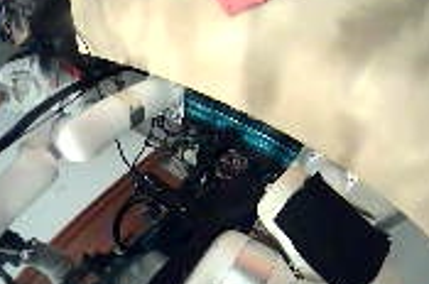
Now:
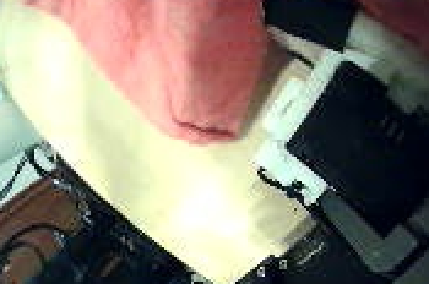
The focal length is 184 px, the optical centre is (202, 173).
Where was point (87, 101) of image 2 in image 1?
[237, 57]
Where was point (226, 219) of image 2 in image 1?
[304, 89]
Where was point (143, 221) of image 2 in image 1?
[264, 113]
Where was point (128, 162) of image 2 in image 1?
[259, 79]
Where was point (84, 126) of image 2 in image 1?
[234, 69]
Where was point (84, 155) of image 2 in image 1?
[230, 86]
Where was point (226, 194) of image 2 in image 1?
[302, 77]
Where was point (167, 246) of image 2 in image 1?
[277, 125]
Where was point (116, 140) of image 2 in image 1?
[253, 70]
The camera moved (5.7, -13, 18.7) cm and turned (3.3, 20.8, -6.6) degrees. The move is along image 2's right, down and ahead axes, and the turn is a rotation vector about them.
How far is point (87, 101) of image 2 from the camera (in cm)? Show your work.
In image 1: (237, 57)
Lens distortion: too large to triangulate
Estimated depth ≈ 11.1 cm
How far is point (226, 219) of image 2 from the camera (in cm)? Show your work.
In image 1: (304, 89)
Lens distortion: too large to triangulate
Estimated depth ≈ 11.3 cm
